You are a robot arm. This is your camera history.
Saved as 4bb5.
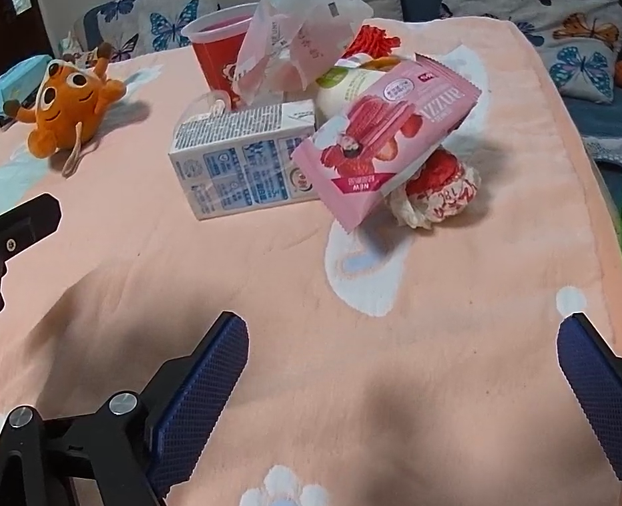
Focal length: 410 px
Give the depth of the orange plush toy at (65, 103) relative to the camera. ~43.0 cm
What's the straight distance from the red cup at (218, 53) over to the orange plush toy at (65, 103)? ~25.3 cm
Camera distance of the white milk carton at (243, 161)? ~28.0 cm
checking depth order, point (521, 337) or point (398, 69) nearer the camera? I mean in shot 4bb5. point (521, 337)
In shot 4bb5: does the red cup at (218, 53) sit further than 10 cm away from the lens yes
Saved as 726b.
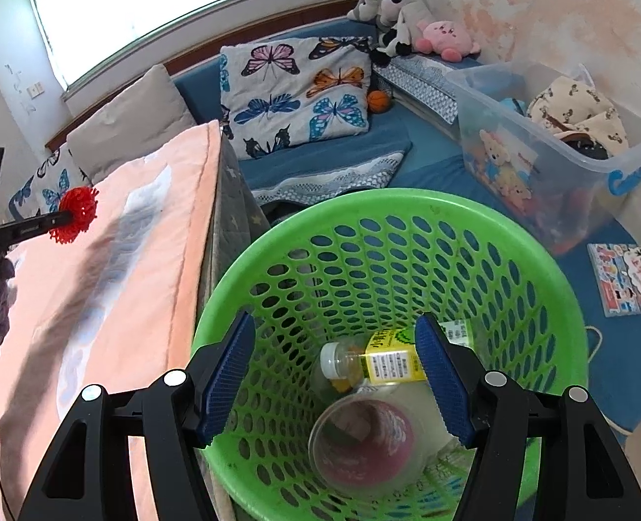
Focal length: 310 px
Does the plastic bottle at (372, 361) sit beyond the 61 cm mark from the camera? no
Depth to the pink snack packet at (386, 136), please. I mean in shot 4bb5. ~23.3 cm
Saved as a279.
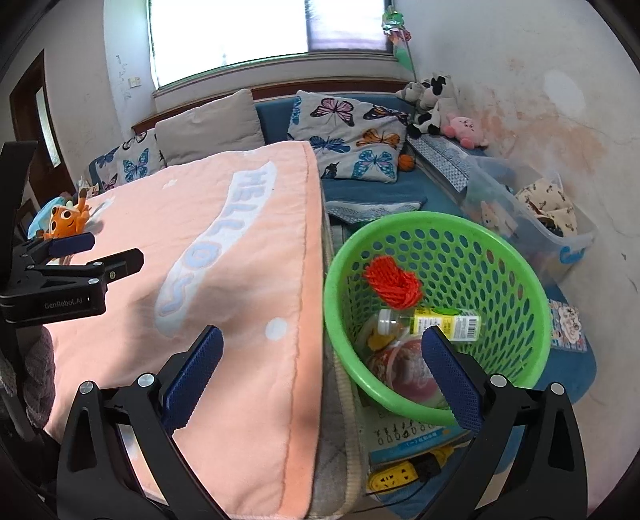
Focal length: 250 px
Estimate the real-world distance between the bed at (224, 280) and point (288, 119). ~114.8 cm
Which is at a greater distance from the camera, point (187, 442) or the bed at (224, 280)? the bed at (224, 280)
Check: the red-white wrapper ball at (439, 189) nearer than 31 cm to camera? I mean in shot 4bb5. yes
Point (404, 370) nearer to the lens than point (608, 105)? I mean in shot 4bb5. yes
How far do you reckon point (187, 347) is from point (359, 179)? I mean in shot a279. ~100.0 cm
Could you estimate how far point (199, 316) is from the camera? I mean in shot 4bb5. ~25.4 cm
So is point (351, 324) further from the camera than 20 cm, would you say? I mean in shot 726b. yes
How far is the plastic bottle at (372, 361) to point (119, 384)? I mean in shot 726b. ~22.7 cm
